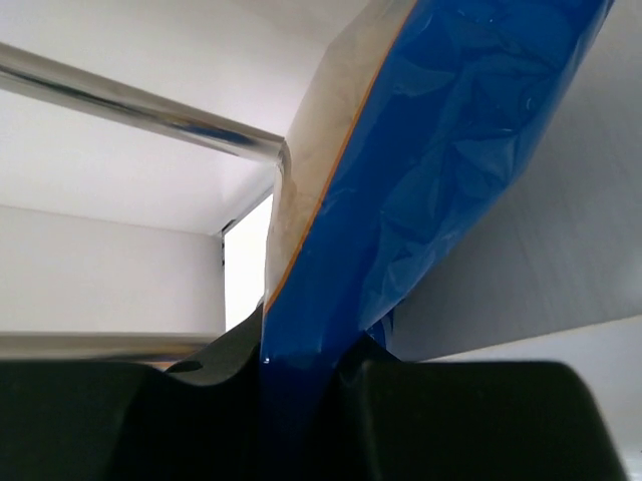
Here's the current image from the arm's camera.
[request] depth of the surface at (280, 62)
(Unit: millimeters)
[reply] 321mm
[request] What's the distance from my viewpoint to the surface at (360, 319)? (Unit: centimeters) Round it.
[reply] 8cm
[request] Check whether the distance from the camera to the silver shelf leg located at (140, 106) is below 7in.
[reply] nope
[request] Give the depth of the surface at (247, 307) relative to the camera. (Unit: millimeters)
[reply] 503mm
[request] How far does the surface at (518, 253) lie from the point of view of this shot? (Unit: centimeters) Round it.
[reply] 17cm
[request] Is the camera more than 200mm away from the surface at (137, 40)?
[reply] yep
